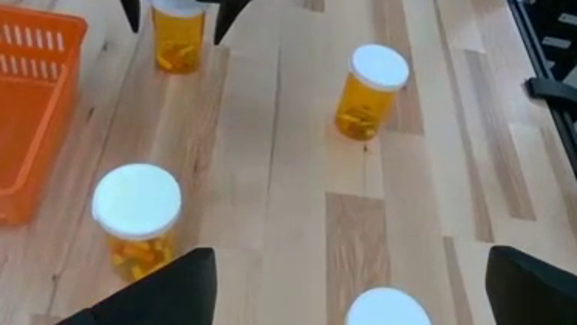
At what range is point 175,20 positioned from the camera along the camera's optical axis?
382 mm

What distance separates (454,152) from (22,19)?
0.35 m

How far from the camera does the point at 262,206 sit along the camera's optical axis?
358 millimetres

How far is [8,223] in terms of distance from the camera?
0.32 m

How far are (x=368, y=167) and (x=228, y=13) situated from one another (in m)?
0.16

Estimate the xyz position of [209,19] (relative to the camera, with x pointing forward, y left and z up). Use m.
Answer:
(0.474, 0.073, 0.133)

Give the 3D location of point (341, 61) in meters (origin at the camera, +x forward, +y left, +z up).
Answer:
(0.476, -0.050, 0.095)

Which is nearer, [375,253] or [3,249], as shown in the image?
[3,249]

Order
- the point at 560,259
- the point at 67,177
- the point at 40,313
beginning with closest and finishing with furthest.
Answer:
the point at 40,313
the point at 67,177
the point at 560,259

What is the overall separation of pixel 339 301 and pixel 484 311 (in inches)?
4.10

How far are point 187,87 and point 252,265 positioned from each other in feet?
0.55

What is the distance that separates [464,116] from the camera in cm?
46.0

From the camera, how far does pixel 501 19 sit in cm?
57.9

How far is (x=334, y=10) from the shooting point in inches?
20.67

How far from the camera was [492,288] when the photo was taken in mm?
102

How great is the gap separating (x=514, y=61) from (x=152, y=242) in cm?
43.4

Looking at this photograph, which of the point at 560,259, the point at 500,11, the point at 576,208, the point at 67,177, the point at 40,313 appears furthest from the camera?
the point at 500,11

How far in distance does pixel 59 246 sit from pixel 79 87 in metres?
0.14

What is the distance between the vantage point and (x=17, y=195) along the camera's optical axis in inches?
11.40

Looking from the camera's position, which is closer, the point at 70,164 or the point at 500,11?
the point at 70,164

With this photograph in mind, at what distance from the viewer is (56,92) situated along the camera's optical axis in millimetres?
320

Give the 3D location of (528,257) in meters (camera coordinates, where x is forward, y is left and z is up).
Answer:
(0.094, -0.047, -0.018)
